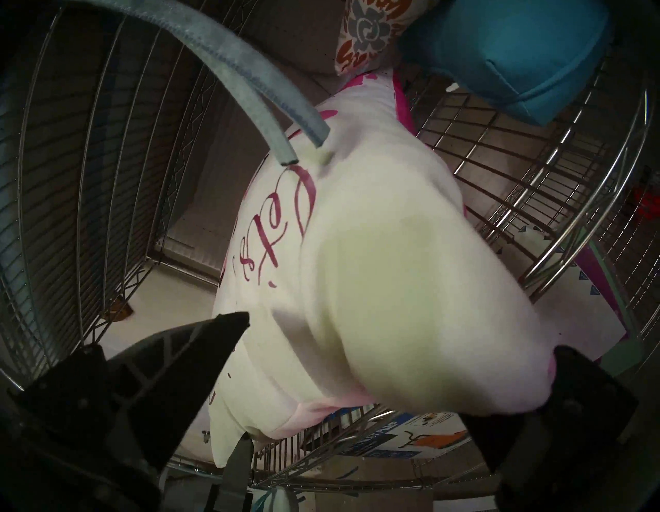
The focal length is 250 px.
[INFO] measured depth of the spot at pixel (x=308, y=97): 57.9 centimetres.
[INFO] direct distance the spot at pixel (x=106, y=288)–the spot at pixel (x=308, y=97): 59.5 centimetres.
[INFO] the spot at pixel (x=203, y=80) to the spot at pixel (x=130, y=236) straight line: 31.9 centimetres.
